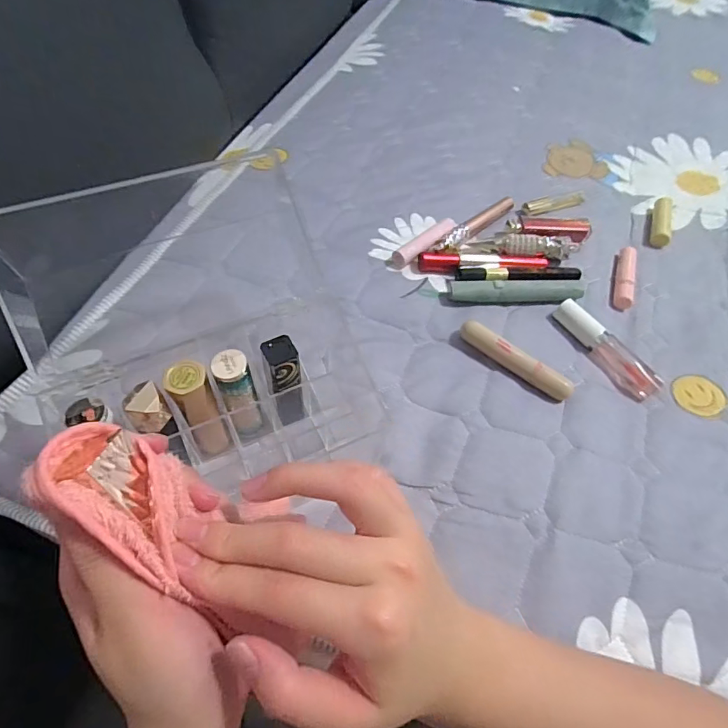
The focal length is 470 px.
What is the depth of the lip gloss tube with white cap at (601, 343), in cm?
41.2
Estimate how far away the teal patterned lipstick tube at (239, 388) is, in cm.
31.9
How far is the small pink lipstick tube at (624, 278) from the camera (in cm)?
47.4
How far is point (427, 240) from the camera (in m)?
0.458
